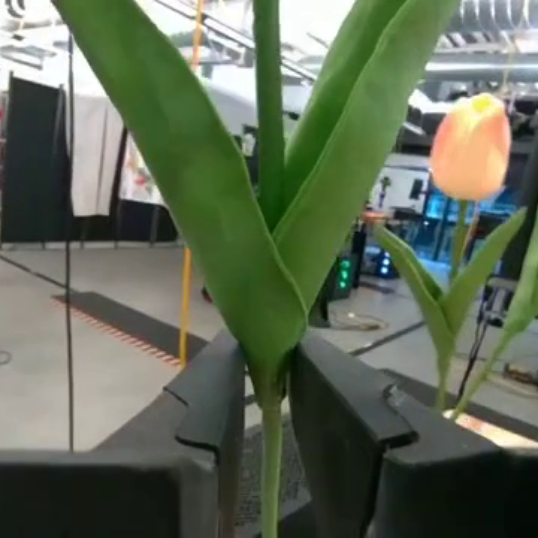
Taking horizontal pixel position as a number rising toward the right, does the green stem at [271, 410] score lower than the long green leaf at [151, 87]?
no
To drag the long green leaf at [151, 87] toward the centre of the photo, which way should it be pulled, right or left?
right
